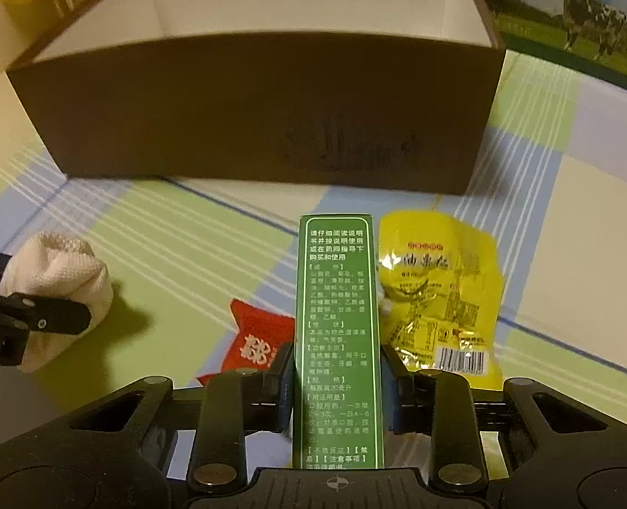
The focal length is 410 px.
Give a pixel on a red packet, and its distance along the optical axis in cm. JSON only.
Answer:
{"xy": [257, 337], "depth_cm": 20.3}

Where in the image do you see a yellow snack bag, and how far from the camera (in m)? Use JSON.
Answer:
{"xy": [438, 293], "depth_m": 0.217}

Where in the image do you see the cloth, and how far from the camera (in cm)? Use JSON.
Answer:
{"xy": [59, 270], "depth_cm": 18.5}

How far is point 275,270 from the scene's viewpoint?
0.26 m

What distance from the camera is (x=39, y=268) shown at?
18.1 centimetres

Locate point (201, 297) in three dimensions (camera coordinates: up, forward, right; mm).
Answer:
(-26, 248, -69)

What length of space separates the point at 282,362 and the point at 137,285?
0.17m

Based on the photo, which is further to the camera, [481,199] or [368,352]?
[481,199]

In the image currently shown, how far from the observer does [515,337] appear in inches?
8.49

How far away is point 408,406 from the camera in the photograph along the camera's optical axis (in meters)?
0.10

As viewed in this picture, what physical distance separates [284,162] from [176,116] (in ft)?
0.26

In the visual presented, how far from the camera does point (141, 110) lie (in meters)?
0.25

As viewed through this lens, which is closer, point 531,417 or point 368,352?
point 531,417

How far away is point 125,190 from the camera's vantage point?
1.007ft

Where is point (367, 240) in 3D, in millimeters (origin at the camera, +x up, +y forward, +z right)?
(5, 146, 19)

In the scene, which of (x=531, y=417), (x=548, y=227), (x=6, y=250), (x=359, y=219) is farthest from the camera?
(x=6, y=250)

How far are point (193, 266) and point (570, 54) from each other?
0.44 m

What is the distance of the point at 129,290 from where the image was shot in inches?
9.96

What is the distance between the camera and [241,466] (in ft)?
0.20

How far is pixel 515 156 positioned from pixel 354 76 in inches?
6.45
